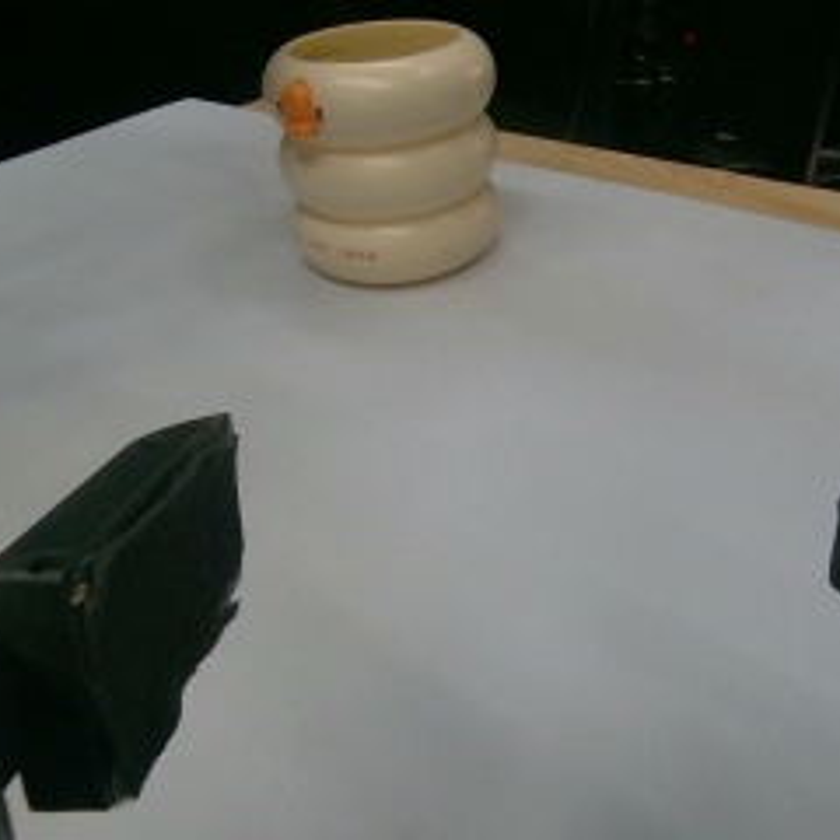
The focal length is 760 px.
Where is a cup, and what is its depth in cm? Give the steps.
Location: (386, 148)
Opposite edges: (283, 156), (496, 151)
Span in the image = sqrt((496 - 283)^2 + (156 - 151)^2) = 213 px
Physical span: about 9.5 cm
Depth = focal length * physical span / span in the image = 760 * 9.5 / 213 = 33.9 cm
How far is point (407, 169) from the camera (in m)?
0.321
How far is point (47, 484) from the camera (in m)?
0.266
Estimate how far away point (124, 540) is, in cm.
6.8
